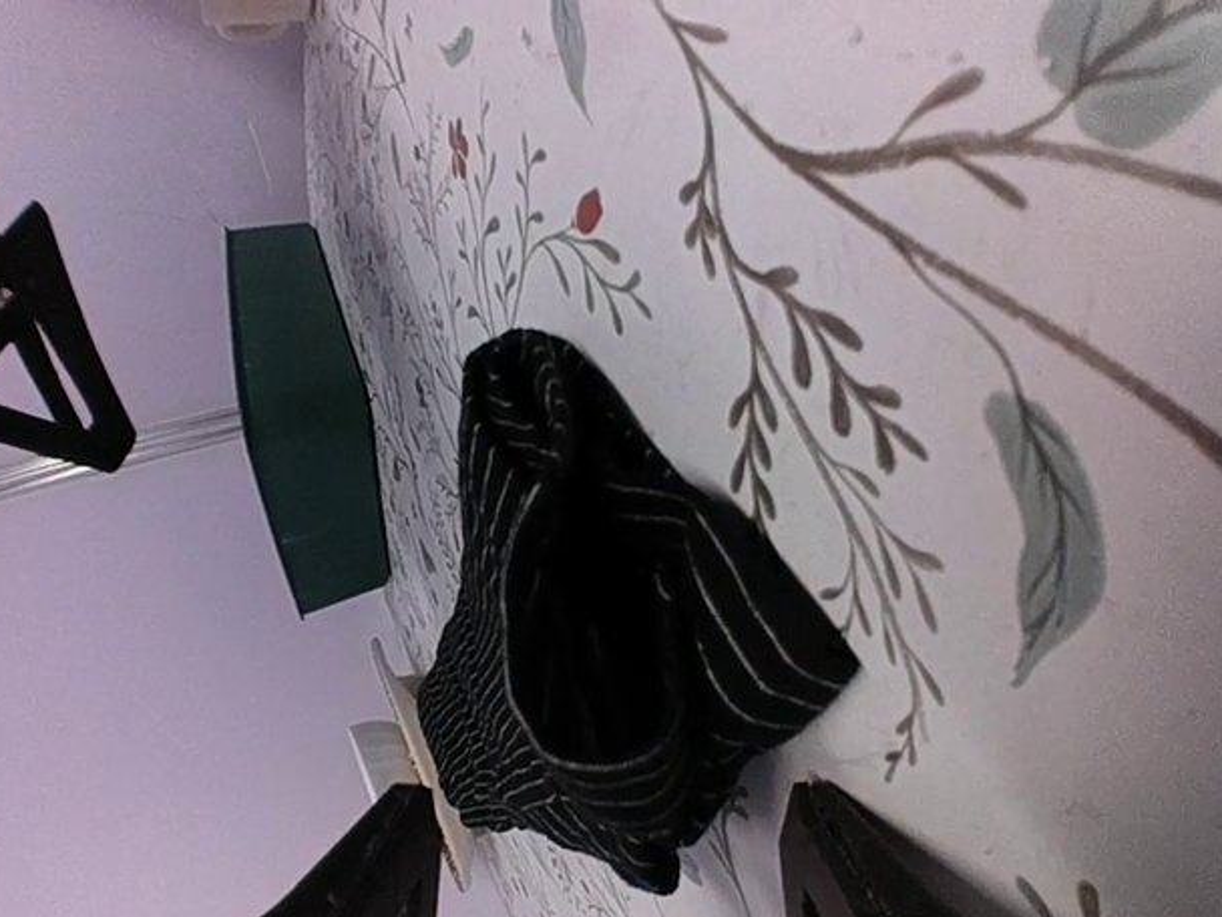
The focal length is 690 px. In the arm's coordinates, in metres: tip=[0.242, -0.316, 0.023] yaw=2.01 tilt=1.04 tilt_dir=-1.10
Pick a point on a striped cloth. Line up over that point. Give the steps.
Striped cloth: pixel (632, 648)
Where the gripper would land: (754, 748)
Gap right in the picture ≈ -0.010 m
Gap up in the picture ≈ 0.024 m
Picture right, in the arm's axes = (cos(yaw), sin(yaw)) = (cos(2.01), sin(2.01)) = (-0.425, 0.905)
Picture up, in the arm's axes = (-sin(yaw), cos(yaw)) = (-0.905, -0.425)
Move = gap right * picture right + gap up * picture up = -0.010 * (-0.425, 0.905) + 0.024 * (-0.905, -0.425) = (-0.017, -0.019) m
New position = tip + move = (0.242, -0.316) + (-0.017, -0.019) = (0.225, -0.335) m
Distance to move = sqrt((-0.017)^2 + (-0.019)^2) = 0.025 m
Lined up already (within 0.02 m)? 0.025 >= 0.02, so no
